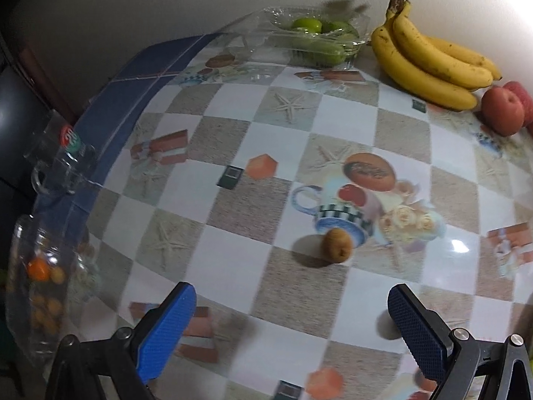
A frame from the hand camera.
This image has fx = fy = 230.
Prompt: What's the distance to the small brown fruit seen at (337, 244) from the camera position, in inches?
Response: It's 6.5 in away.

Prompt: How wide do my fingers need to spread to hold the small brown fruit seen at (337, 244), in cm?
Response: I'd say 2.5 cm.

